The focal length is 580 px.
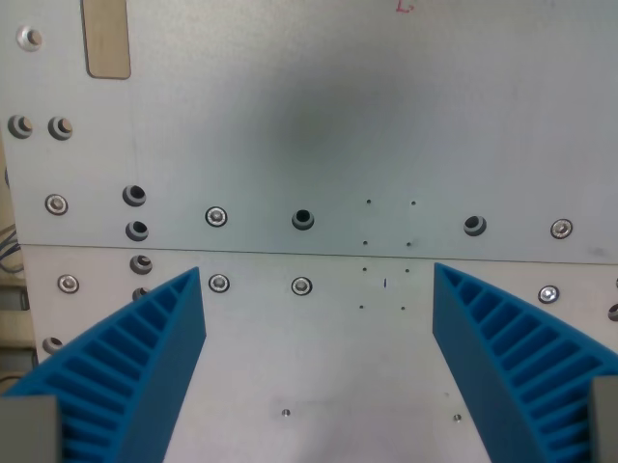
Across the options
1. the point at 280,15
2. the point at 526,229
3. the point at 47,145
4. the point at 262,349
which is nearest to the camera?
the point at 280,15

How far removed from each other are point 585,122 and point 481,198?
94 millimetres

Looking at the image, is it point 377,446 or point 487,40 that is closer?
point 487,40

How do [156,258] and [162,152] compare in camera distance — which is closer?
[162,152]

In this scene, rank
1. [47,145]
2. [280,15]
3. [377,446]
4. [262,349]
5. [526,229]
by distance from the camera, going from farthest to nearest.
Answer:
[377,446], [262,349], [526,229], [47,145], [280,15]

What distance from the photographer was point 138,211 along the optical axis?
0.471 meters

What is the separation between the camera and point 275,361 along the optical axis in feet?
1.723

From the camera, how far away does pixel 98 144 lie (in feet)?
1.478

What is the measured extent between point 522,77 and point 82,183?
1.135 feet

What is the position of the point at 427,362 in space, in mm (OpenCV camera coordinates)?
(103, 112, 526)

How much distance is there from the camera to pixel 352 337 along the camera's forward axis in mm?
516

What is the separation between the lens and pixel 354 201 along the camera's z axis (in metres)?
0.469

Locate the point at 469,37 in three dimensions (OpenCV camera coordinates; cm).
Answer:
(11.3, -14.4, 42.3)

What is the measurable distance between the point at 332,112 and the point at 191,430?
326 millimetres

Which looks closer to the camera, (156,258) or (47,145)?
(47,145)

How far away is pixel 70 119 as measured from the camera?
1.456ft

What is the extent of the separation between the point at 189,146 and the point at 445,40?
0.205m

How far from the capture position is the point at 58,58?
426mm

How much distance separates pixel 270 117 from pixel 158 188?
0.350 feet

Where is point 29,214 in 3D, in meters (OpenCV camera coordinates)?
(-0.227, -0.018, 0.473)

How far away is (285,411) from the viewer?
0.545m

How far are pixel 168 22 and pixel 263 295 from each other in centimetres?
22.7

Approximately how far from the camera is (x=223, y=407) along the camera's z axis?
544 millimetres
